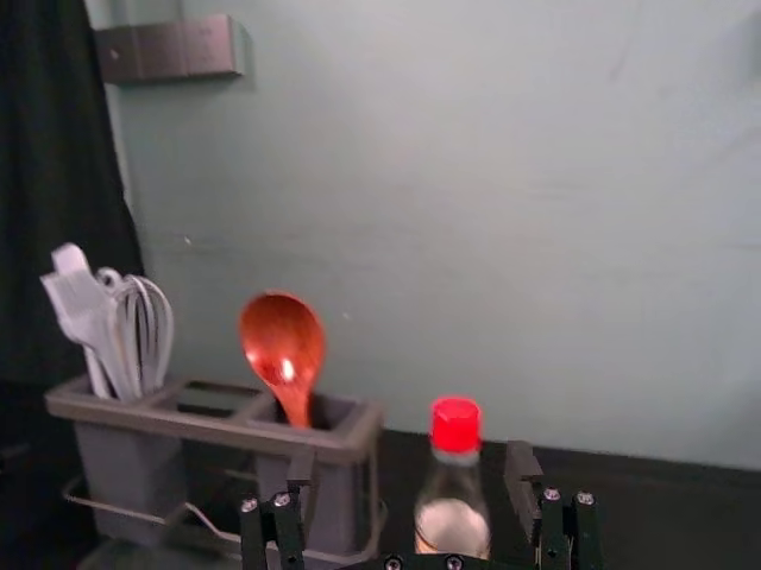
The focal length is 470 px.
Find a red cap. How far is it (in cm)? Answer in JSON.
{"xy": [456, 432], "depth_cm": 27.1}
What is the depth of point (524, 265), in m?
0.784
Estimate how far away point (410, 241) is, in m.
0.819
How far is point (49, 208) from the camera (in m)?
0.813
